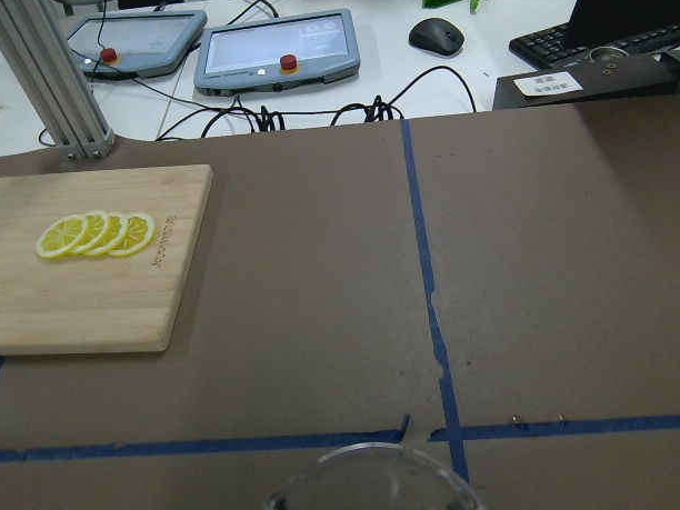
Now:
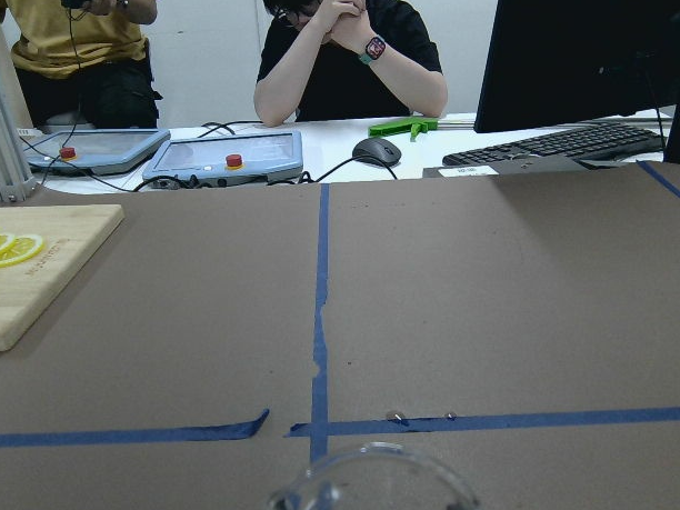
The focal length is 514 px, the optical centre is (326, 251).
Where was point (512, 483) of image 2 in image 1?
[619, 487]
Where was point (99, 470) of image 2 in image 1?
[285, 474]
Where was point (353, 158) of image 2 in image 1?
[411, 43]
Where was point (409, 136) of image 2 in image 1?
[468, 4]
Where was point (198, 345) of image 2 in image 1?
[330, 342]
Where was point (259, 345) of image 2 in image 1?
[384, 342]
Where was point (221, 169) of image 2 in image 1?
[276, 73]
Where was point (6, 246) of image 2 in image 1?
[123, 231]
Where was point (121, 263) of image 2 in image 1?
[230, 240]
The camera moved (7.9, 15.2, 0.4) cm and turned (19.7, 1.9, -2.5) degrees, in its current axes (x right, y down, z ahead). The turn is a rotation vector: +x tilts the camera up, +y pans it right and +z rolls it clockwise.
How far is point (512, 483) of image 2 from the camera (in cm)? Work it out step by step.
In image 1: (619, 487)
Lens distortion: small
With the camera's turn undone = (619, 487) rotated by (-19.7, -1.9, 2.5) degrees = (655, 762)
Shift in y = 762 - 483 = 279 px
Pixels from centre = 762 - 251 = 511 px
Depth = (focal length × move down - pixels from centre × move ahead) / shift = (514 × 15.2 - 511 × 0.4) / 279 = (7812.8 - 204.4) / 279 = 7608.4 / 279 = 27.3 cm
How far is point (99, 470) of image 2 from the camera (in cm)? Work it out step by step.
In image 1: (285, 474)
Lens distortion: small
With the camera's turn undone = (285, 474) rotated by (-19.7, -1.9, 2.5) degrees = (238, 731)
Shift in y = 731 - 470 = 261 px
Pixels from centre = 731 - 251 = 480 px
Depth = (focal length × move down - pixels from centre × move ahead) / shift = (514 × 15.2 - 480 × 0.4) / 261 = (7812.8 - 192) / 261 = 7620.8 / 261 = 29.2 cm
